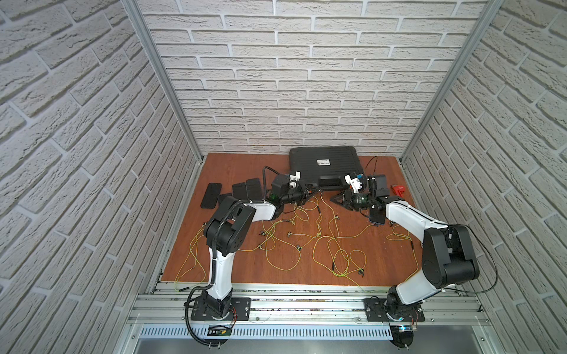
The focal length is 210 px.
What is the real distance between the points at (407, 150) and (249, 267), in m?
1.025
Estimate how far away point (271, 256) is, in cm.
88.2
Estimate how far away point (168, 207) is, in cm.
96.6
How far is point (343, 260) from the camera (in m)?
0.874
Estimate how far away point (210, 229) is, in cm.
54.6
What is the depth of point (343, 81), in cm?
93.0
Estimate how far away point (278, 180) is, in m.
0.789
